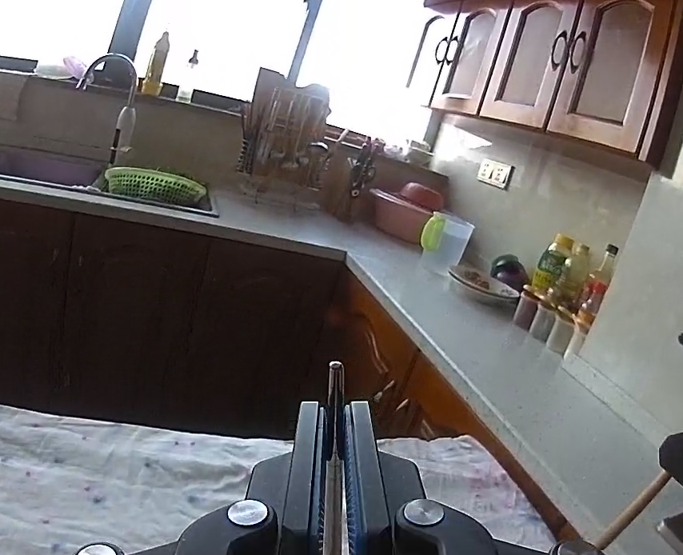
- pixel (599, 323) depth from viewpoint: 3.0 feet
- pixel (97, 161) ↔ pixel (574, 134) distance: 4.6 feet
- farther from viewpoint pixel (574, 134) vs pixel (235, 72): pixel (235, 72)
- camera range to pixel (39, 70): 4.5 feet
- pixel (17, 60) z distance from camera: 4.5 feet
